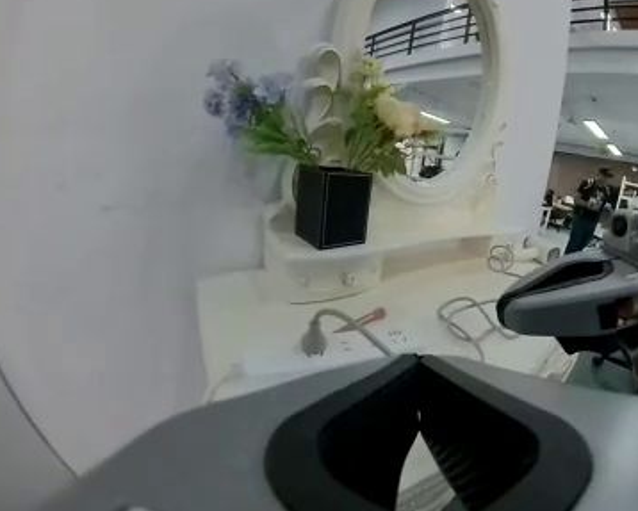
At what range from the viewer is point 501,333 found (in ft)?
1.151

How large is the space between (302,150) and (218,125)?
0.577 ft

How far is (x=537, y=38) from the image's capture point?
0.599 metres

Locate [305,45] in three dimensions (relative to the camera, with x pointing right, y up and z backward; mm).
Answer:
(-53, 392, -443)

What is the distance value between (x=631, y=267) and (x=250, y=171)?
0.558m

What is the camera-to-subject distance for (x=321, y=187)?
389 millimetres

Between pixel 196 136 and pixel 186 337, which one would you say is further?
pixel 186 337

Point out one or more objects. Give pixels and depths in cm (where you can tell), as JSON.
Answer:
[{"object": "oval mirror", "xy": [446, 77]}, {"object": "plug", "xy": [316, 333], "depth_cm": 29.7}]

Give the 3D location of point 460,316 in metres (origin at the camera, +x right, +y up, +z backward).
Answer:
(0.221, -0.105, -0.390)

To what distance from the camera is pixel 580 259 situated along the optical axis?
149 millimetres

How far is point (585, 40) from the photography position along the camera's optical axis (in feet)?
4.476

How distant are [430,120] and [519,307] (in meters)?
0.392

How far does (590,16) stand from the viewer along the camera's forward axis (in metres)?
1.279

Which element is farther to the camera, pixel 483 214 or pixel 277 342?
pixel 483 214

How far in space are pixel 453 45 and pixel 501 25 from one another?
0.631 ft

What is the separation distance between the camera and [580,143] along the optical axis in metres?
2.698

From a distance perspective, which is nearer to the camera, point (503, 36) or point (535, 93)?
point (503, 36)

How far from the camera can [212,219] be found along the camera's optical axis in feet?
1.707
